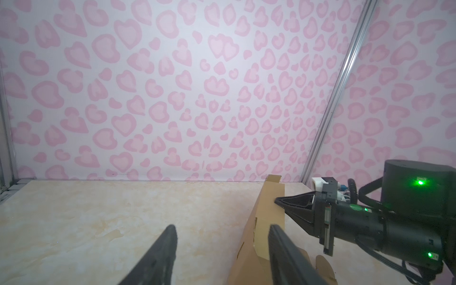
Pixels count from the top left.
The tall cardboard seen at x=271, y=195 lies ahead of the gripper tips, along the gripper axis, by 19.8 cm.
Horizontally, the tall cardboard seen at x=271, y=195 is offset from the gripper to the right.
